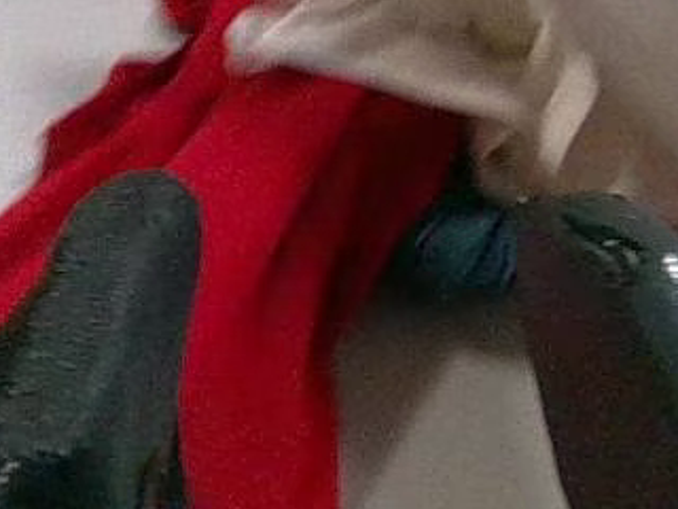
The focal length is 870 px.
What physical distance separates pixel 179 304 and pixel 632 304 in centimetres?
4.4

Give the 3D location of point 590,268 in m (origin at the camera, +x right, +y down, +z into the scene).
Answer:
(0.022, 0.001, 0.079)

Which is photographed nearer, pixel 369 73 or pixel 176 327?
pixel 176 327

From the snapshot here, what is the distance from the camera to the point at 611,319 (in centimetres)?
7.5

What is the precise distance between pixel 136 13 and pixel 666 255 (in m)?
0.408

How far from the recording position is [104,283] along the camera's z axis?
7.3 centimetres

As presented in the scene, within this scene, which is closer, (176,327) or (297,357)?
(176,327)

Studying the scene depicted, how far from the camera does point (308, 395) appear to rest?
0.226 meters

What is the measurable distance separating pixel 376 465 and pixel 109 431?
0.596 ft

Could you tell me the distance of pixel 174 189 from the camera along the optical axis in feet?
0.303

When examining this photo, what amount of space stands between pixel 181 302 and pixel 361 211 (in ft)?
0.560

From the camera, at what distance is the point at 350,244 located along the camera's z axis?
257 millimetres

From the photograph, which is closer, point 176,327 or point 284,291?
point 176,327

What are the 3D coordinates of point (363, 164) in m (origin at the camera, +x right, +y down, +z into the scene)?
(0.007, -0.027, 0.255)

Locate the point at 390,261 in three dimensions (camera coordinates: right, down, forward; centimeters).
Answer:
(1.6, 0.2, 27.7)

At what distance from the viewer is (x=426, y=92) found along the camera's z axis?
25.4cm

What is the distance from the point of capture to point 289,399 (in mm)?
216

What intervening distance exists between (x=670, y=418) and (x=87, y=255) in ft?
0.162

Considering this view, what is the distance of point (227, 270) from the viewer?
8.22 inches

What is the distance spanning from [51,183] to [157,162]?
0.032m

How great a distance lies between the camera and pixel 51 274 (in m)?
0.074
